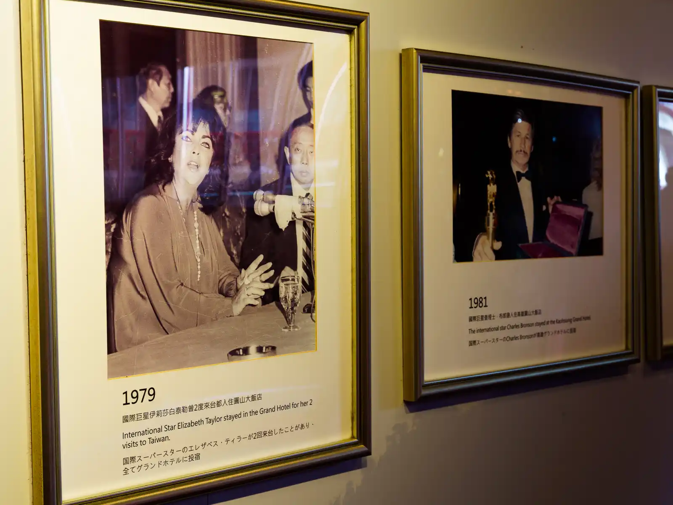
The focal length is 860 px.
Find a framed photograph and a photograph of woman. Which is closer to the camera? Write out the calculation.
Framed photograph: pixel (515, 221), depth ~ 127.0 cm
Photograph of woman: pixel (200, 198), depth ~ 104.4 cm
Depths: 104.4 < 127.0
Closer to the camera: photograph of woman
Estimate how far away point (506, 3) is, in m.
1.269
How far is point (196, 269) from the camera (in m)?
1.043
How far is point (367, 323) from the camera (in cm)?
114.3
